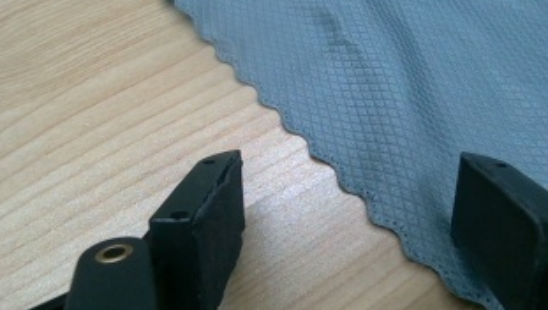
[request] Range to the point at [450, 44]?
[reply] 13.9 cm
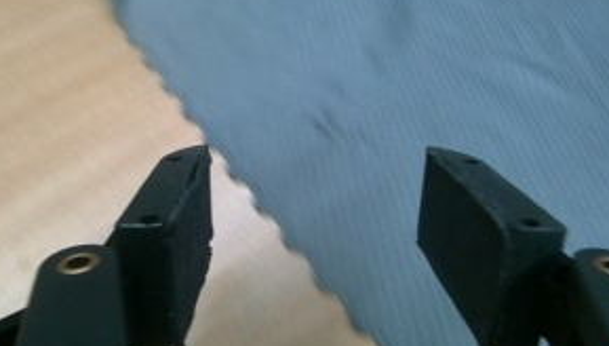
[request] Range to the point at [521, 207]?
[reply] 7.6 cm
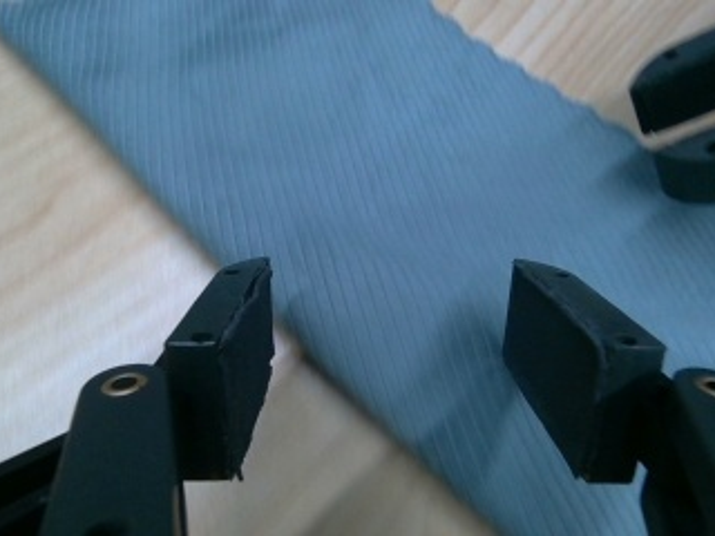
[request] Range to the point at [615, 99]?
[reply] 16.1 cm
